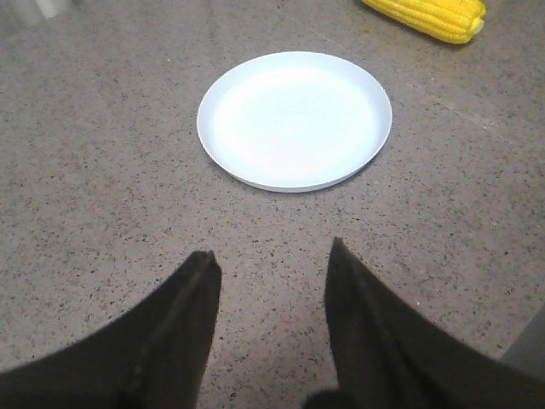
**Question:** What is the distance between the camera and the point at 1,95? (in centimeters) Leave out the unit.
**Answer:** 48.2

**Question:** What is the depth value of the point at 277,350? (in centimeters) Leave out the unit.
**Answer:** 28.6

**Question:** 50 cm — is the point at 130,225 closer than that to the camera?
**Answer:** yep

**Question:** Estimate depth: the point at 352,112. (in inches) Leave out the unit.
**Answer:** 16.4

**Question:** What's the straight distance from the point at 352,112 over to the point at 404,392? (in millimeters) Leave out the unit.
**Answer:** 366

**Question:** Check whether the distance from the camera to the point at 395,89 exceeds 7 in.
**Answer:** yep

